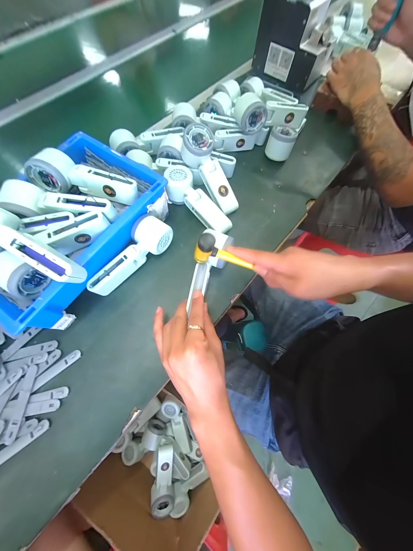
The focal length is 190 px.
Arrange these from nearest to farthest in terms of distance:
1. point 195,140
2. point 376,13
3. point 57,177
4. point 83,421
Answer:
point 83,421, point 57,177, point 195,140, point 376,13

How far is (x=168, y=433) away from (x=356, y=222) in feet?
2.848

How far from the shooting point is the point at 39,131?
50.24 inches

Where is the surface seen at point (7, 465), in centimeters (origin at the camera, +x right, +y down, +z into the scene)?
(-26.3, 25.2, 25.8)

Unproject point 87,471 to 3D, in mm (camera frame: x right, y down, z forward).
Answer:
(-160, 264, 263)

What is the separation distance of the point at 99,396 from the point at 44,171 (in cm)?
35.6

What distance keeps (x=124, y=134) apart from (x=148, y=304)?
1.189 ft

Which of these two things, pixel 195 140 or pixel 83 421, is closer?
pixel 83 421

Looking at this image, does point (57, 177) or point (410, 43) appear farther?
point (410, 43)

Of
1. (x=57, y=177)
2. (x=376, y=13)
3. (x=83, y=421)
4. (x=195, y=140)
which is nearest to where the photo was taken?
(x=83, y=421)

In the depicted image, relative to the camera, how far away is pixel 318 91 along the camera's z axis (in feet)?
1.748

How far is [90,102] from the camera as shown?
1.360 m

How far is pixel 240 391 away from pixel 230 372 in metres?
0.047

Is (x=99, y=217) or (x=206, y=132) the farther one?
(x=206, y=132)

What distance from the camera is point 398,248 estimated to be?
2.004 ft

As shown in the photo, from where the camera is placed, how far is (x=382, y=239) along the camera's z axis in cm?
61.2

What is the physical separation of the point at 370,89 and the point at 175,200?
1.750 ft

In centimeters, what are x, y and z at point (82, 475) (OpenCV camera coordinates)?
(-16.6, 26.8, 26.0)

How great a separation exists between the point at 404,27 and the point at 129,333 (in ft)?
3.039

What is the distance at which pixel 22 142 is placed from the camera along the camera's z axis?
1.193m

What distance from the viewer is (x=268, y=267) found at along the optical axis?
27.6 centimetres

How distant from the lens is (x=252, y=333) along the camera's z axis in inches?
24.55

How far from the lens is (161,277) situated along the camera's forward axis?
14.33 inches
